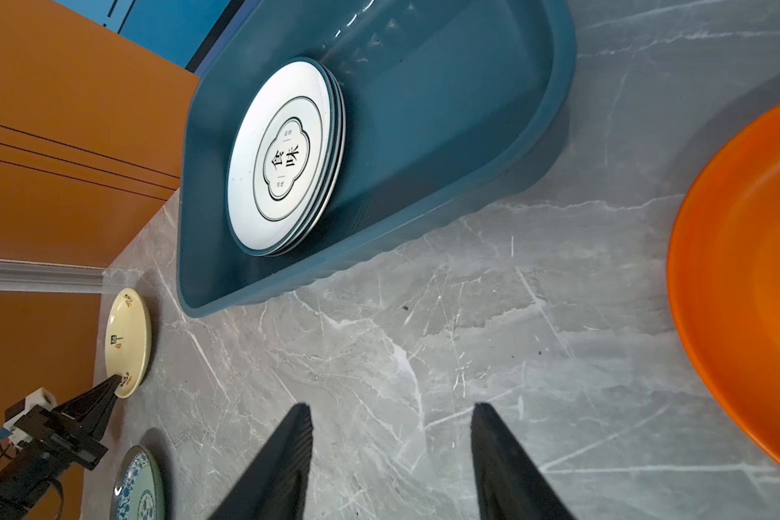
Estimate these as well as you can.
(1) To center the orange plate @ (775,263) on the gripper's axis, what sideways and vertical motion is required (mm)?
Solution: Right: 152 mm, up: 16 mm
